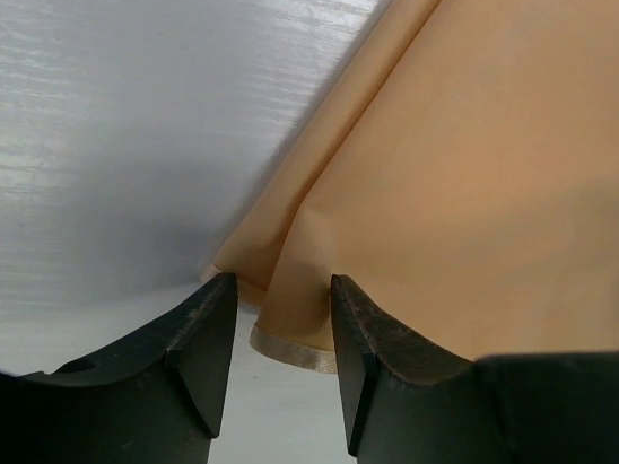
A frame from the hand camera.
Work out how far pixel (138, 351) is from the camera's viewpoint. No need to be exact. 3 in.
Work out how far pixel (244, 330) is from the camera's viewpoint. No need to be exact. 7 in.
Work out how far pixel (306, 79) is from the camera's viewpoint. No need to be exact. 5 in.
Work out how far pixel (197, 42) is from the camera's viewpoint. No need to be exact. 5 in.
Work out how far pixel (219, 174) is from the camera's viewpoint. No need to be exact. 6 in.
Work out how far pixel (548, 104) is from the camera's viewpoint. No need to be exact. 7 in.
